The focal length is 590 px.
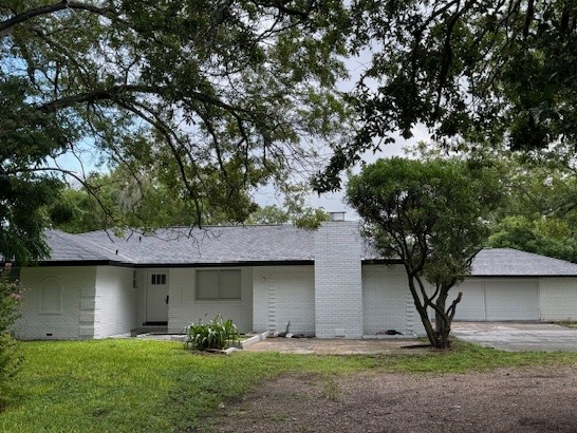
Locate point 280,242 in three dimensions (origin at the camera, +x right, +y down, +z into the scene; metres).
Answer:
(-0.31, 1.00, 22.84)

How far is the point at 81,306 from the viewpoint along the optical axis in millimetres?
18902

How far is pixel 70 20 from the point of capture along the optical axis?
492 inches

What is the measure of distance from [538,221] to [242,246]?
11810 mm

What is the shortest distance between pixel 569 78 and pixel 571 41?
0.50 meters

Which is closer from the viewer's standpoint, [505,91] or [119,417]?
[119,417]

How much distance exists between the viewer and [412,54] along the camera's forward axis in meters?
8.72

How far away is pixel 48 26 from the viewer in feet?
42.7

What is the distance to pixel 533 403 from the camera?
26.8 ft

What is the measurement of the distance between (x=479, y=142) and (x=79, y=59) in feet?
27.9

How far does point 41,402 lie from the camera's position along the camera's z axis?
801 cm

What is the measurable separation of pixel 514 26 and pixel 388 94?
9.09 ft

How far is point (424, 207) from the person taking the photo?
1466 centimetres

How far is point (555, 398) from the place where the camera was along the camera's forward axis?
8568 mm

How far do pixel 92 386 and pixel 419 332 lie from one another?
1359cm

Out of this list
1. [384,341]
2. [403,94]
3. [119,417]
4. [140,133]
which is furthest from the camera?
[384,341]

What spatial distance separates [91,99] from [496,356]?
1103 centimetres

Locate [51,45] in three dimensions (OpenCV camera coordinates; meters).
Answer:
(-4.92, -3.54, 12.22)

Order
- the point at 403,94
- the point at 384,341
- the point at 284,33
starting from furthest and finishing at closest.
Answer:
the point at 384,341 → the point at 284,33 → the point at 403,94

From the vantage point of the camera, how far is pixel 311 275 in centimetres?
2105

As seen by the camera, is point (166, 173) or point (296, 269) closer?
point (166, 173)

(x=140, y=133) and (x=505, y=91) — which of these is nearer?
(x=505, y=91)

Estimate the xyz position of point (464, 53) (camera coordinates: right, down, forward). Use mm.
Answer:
(2747, -2549, 9234)
